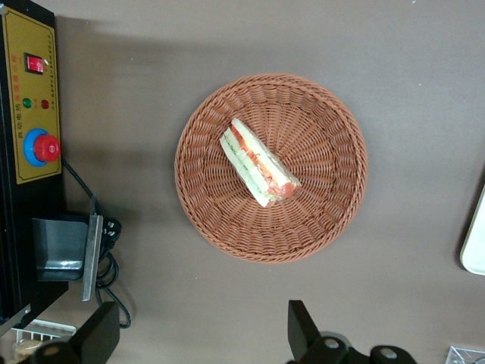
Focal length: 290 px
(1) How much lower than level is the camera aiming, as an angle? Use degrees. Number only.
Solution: 78
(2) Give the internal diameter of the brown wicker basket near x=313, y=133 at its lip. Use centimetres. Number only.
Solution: 27.5
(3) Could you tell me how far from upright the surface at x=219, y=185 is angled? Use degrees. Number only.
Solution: 90
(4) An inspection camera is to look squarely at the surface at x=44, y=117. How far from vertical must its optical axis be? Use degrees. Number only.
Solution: 88
